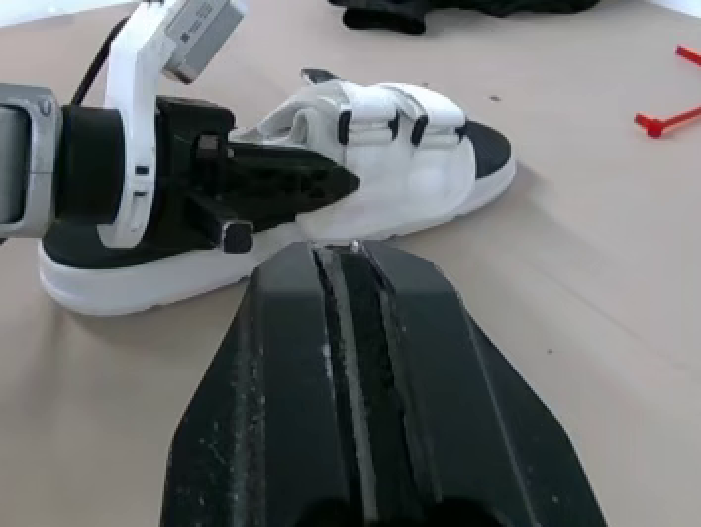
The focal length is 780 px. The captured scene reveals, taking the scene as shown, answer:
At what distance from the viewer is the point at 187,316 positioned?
1.088ft

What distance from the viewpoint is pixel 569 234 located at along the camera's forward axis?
40.8 cm

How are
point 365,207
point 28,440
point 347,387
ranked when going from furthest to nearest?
point 365,207 > point 28,440 > point 347,387

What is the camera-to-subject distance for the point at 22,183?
27.9 cm

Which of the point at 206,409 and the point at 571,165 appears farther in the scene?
the point at 571,165

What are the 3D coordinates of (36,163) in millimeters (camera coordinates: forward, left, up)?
(277, 117, 37)

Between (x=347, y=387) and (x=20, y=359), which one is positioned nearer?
(x=347, y=387)

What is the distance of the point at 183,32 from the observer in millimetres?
301

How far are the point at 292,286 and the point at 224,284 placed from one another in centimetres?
27.3

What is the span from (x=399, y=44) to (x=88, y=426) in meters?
0.455

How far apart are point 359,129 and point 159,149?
0.349ft

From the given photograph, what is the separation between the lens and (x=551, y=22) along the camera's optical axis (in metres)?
0.699

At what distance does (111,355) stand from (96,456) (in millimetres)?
46

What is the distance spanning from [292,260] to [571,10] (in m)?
0.713

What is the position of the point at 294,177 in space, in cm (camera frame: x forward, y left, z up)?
(34.0, 2.6, 3.9)

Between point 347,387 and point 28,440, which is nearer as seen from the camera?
point 347,387

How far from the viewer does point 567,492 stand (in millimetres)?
66

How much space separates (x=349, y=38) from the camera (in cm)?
64.9

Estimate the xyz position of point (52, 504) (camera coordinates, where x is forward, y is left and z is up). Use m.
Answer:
(0.264, 0.102, -0.081)

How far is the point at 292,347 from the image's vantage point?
7.1 cm

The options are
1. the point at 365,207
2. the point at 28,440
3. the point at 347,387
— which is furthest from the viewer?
the point at 365,207

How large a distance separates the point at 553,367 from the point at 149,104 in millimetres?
194

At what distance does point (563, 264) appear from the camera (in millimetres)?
389
